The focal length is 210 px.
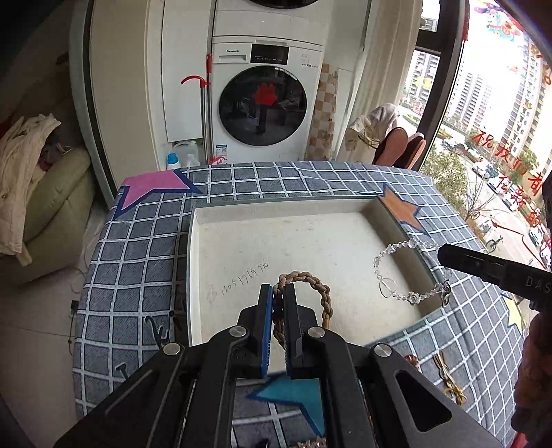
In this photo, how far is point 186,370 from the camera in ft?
0.202

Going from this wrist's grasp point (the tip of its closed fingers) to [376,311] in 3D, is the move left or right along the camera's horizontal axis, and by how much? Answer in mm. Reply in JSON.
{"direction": "right", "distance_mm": 117}

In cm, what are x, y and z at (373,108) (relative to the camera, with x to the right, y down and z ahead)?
(53.0, -71.2, 94.5)

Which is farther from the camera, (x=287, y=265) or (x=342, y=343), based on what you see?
(x=287, y=265)

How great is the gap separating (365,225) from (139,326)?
0.348 meters

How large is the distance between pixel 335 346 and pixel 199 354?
0.052 meters

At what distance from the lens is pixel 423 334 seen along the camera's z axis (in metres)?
0.204

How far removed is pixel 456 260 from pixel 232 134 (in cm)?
121.6

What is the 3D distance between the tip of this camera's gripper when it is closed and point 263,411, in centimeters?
12.7

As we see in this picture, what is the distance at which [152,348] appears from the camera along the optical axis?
0.168 meters

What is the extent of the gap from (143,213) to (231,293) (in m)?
0.208

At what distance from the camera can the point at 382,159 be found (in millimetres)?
822

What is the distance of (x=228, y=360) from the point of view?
0.062m

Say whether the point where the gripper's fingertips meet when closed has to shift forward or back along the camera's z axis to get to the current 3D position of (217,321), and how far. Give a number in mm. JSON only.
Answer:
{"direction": "forward", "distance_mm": 70}

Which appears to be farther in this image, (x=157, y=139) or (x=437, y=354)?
(x=157, y=139)

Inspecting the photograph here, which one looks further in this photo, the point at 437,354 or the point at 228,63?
the point at 228,63

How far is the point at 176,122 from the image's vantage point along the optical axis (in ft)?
3.196

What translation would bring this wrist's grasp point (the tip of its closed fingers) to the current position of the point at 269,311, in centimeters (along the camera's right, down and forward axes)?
(-0.4, 0.2, -3.3)

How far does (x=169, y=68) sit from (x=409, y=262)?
1.245m

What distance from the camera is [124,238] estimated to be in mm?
257

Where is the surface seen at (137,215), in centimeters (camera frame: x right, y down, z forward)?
(-23.0, -3.4, 29.2)

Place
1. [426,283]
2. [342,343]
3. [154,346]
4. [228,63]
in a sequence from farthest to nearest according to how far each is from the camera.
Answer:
[228,63] → [426,283] → [154,346] → [342,343]

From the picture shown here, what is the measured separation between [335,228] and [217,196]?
195 millimetres

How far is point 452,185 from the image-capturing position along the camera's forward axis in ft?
9.893

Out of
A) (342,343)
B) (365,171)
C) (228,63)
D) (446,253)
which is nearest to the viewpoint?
(342,343)

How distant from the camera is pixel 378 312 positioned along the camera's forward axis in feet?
0.731

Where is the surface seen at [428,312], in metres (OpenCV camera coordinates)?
(0.196, 0.101, 0.215)
